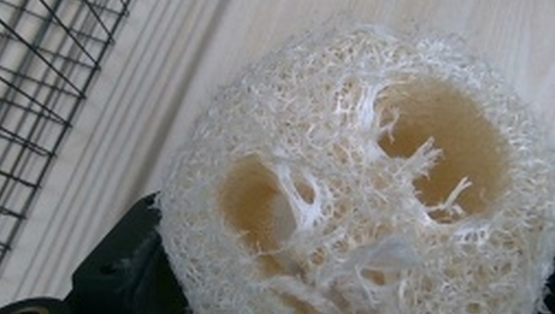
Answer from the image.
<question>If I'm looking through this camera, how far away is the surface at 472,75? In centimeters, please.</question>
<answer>6.2cm</answer>
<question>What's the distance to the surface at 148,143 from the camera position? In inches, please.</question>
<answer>7.8in</answer>
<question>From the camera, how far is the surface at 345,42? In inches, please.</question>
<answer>2.6in</answer>
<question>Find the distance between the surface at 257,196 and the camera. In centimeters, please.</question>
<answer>6.0cm</answer>
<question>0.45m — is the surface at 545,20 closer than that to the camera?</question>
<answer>Yes</answer>
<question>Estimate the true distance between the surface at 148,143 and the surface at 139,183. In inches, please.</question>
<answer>0.7in</answer>
